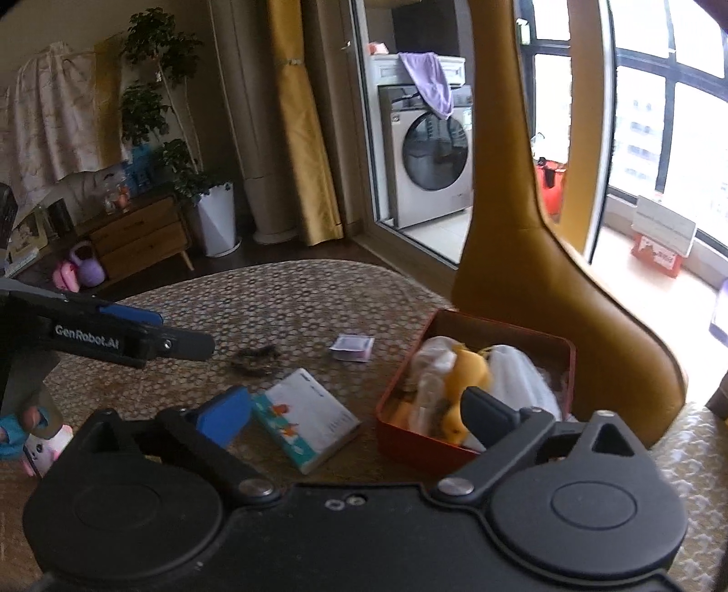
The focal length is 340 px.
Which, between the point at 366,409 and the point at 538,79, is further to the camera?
the point at 538,79

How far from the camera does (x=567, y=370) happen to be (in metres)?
0.31

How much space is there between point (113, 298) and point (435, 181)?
1.91 meters

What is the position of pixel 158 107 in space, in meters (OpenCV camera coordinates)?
(-1.011, -1.031, 1.264)

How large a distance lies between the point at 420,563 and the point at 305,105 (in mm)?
1631

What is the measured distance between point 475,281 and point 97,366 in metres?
0.81

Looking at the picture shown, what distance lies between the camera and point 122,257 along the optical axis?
144.8 centimetres

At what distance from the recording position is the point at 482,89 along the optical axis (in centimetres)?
53.0

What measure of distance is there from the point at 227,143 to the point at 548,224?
5.407 feet

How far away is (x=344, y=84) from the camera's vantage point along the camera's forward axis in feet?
4.16

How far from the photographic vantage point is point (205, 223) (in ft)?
5.33

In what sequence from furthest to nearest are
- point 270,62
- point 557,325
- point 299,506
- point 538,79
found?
point 538,79, point 270,62, point 557,325, point 299,506

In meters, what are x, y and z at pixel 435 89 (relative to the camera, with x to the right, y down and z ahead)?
(0.397, -1.144, 1.446)

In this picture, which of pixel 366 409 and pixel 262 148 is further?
pixel 262 148

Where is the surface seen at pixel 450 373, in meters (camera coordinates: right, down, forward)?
(0.093, 0.062, 0.328)

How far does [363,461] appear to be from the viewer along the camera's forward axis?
0.32 meters

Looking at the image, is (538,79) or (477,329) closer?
(477,329)

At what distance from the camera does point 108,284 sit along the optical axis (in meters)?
1.47

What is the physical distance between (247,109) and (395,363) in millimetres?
1514

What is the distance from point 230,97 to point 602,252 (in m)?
2.15

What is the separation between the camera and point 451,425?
11.33 inches

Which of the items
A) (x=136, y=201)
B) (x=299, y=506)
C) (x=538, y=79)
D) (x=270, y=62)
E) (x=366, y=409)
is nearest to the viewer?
(x=299, y=506)

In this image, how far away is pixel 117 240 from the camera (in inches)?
54.75
